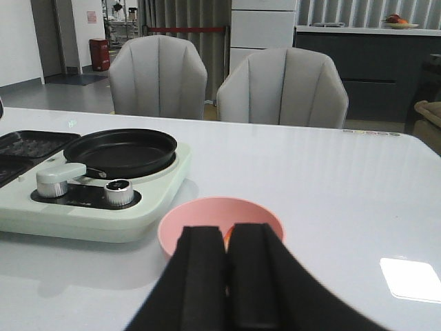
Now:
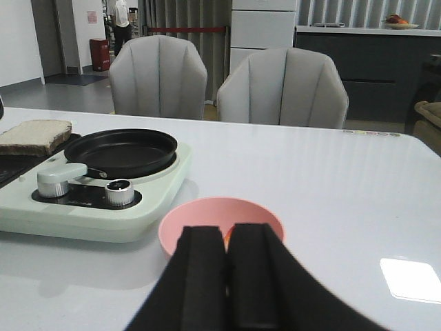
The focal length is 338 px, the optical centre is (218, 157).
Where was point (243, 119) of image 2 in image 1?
[243, 119]
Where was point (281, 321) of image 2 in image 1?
on the gripper
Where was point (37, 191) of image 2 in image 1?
[36, 191]
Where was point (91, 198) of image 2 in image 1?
[91, 198]
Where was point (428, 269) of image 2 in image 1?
[429, 269]
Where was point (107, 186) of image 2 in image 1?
[106, 186]
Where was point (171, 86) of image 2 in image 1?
[170, 86]
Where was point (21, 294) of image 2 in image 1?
[20, 295]
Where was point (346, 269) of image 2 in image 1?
[346, 269]
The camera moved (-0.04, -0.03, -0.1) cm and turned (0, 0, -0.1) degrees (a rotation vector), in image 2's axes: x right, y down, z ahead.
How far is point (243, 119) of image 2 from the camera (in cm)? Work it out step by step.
Same point in image 1: (243, 119)
Lens distortion: small
Without the rotation = (243, 119) rotated by (0, 0, 0.1) degrees = (243, 119)
Parallax in x = 243 − 243 = 0 px, too small to triangulate
Estimated depth ≈ 132.9 cm
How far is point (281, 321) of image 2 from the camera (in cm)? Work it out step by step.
Same point in image 1: it moves with the camera, so can't triangulate
Estimated depth ≈ 7.5 cm
